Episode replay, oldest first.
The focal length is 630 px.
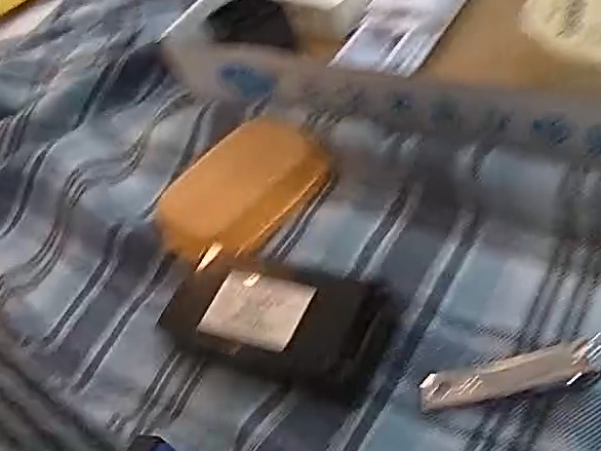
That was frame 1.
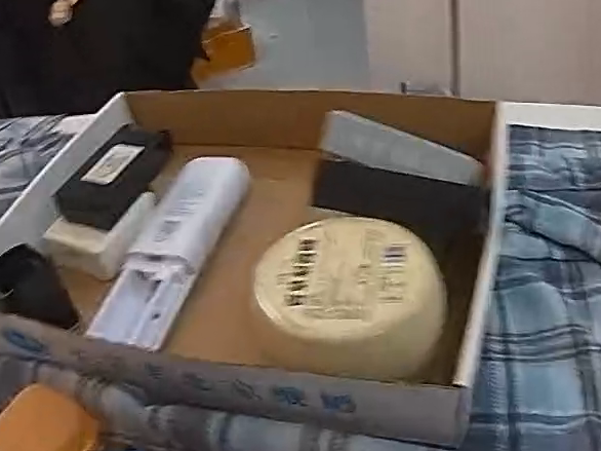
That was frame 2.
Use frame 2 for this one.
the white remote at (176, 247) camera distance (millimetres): 288
